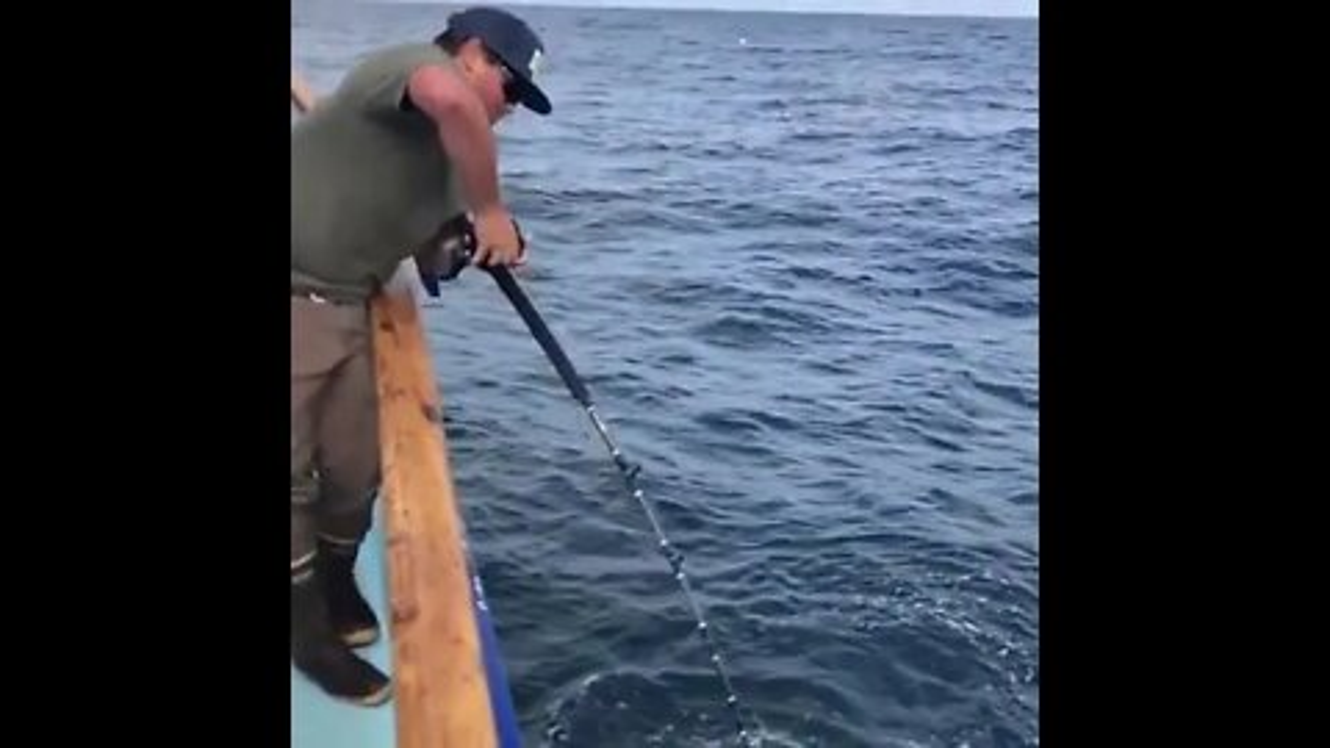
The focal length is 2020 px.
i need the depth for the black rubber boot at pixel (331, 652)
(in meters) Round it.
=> 4.3 m
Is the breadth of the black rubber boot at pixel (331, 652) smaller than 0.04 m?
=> no
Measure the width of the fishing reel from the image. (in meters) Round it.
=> 0.1 m
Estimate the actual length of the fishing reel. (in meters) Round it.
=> 0.2 m
